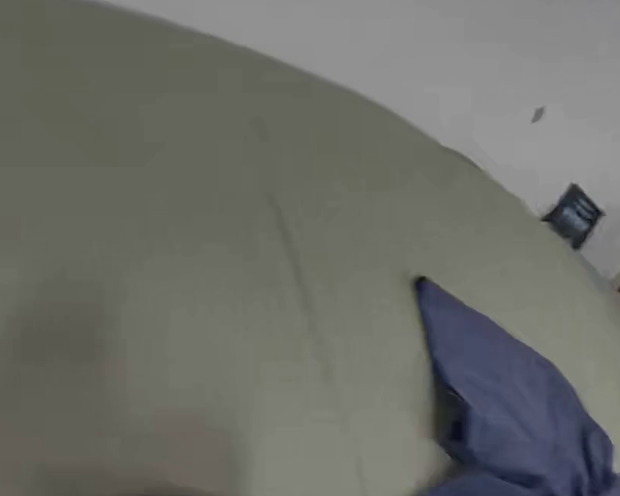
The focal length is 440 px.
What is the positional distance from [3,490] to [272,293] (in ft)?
0.624

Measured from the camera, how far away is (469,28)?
82.0 centimetres

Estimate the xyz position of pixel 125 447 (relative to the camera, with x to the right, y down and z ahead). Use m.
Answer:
(-0.074, 0.083, 0.156)

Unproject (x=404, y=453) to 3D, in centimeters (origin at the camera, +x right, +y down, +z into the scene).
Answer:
(6.4, 11.8, 24.7)

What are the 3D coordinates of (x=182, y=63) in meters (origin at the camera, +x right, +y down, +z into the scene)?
(-0.134, -0.226, 0.489)

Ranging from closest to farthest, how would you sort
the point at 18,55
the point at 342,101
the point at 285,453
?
the point at 285,453 < the point at 18,55 < the point at 342,101

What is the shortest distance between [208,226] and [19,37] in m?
0.325

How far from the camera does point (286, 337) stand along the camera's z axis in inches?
9.99

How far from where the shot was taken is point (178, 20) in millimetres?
677

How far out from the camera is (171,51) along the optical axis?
506 millimetres

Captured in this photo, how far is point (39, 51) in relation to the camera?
14.10 inches

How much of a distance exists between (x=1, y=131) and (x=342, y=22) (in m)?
0.713

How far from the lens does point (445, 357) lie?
32.5 centimetres

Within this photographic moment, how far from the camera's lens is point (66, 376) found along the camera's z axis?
0.530 ft

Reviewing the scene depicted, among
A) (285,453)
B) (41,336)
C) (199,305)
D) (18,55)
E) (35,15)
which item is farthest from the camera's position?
(35,15)

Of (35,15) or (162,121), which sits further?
(35,15)

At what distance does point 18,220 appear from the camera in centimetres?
20.4

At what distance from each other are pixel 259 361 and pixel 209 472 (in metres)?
0.071

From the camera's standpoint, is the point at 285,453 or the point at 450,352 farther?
the point at 450,352

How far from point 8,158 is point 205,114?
0.681 feet

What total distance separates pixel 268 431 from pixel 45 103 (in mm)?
295

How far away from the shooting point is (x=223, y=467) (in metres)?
0.175

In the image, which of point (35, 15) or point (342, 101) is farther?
point (342, 101)
